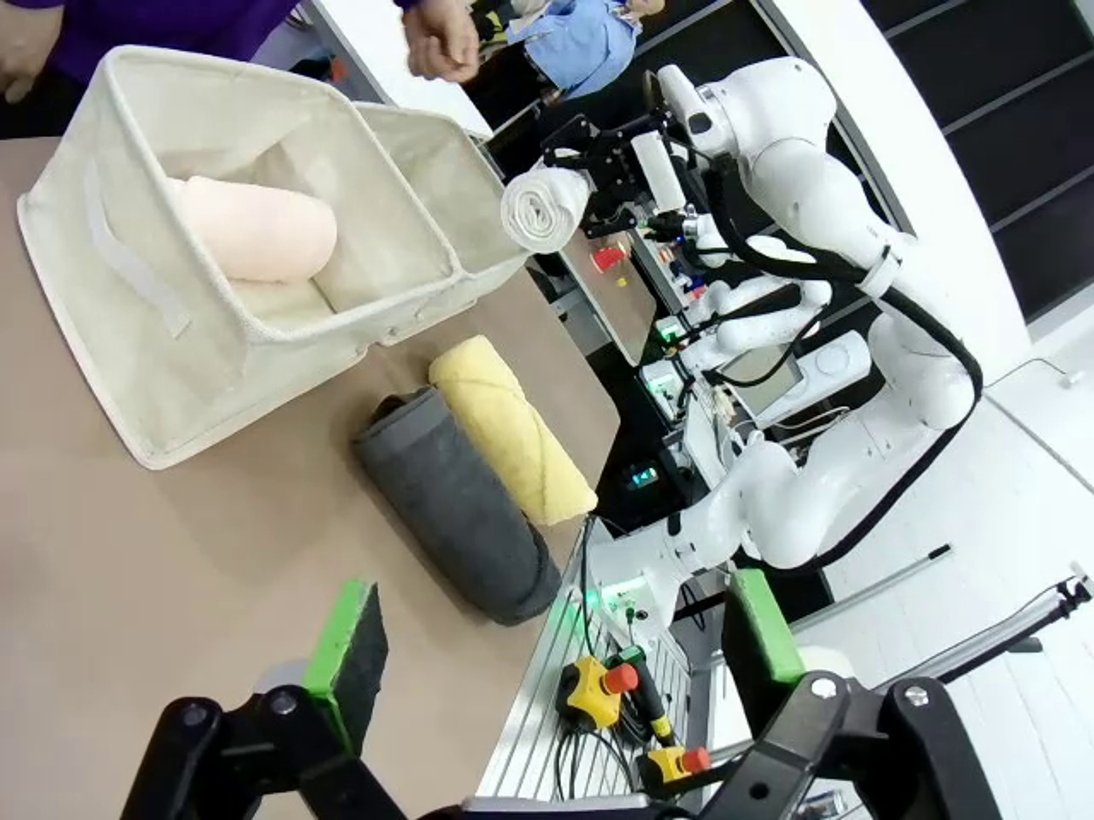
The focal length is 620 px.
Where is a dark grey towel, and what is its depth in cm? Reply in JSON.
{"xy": [423, 462], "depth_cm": 46.8}
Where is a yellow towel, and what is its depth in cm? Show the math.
Pixel: (503, 426)
Edges: (452, 348), (568, 519)
Apparent span = sqrt((568 - 452)**2 + (519 - 348)**2) = 207 px
Actual span ~ 21.3 cm
Distance = focal length * actual span / apparent span = 620 * 21.3 / 207 = 63.8 cm
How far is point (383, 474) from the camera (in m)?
0.467
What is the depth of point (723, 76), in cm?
396.7
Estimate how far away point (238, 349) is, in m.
0.279
